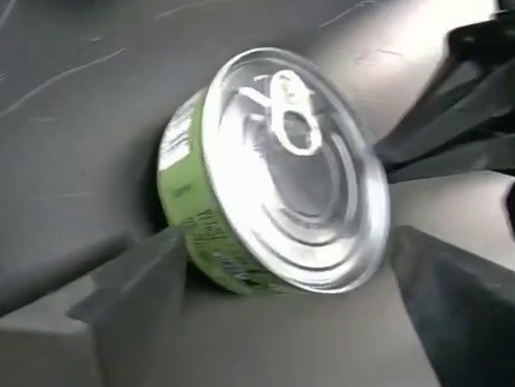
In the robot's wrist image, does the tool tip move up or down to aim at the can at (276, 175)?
Up

